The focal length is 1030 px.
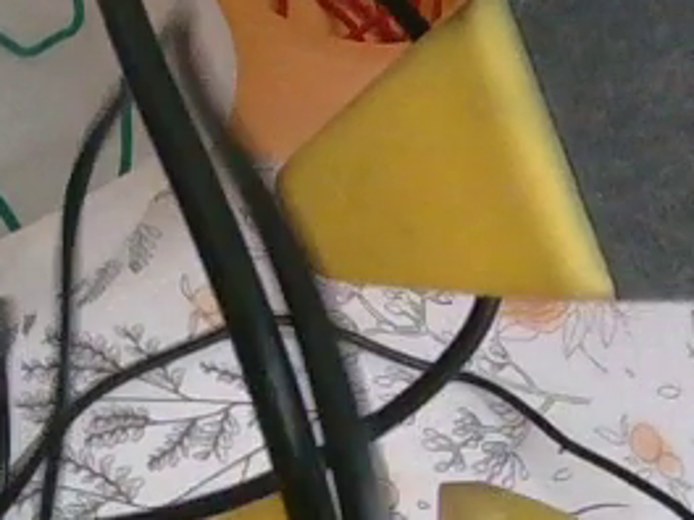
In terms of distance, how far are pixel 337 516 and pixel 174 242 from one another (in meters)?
0.23

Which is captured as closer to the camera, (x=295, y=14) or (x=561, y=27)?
(x=561, y=27)

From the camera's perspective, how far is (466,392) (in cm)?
30.3

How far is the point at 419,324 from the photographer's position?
1.014ft

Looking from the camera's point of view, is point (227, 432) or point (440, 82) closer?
point (440, 82)

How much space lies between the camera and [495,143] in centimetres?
10.3

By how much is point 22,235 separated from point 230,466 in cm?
9.1

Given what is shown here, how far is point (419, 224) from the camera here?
0.366 feet

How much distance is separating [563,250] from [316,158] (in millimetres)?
31

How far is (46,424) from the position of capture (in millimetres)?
249

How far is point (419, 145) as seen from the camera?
0.11 meters

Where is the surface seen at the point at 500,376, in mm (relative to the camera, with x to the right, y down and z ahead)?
(46, 34, 310)

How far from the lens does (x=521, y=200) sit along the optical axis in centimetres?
10.3

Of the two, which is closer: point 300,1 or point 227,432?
point 227,432

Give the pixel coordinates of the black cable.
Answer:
(279, 347)

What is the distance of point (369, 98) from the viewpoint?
0.365 feet

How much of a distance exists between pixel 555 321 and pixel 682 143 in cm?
23.5

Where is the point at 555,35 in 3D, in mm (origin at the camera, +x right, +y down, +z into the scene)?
(21, -23, 101)
